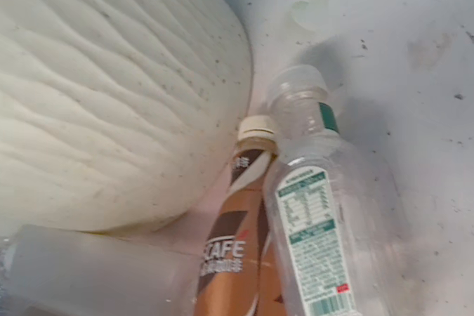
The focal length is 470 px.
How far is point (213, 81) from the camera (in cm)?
33.2
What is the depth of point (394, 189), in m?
0.298
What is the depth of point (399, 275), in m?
0.282
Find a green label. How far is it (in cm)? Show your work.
Position in the image: (310, 225)
Edge pixels: (289, 253), (341, 241)
Size in pixels = √((341 − 289)² + (253 − 241)²) = 53 px
Real size ≈ 2.8 cm
Depth = focal length × real size / size in pixels = 470 × 2.8 / 53 = 24.8 cm
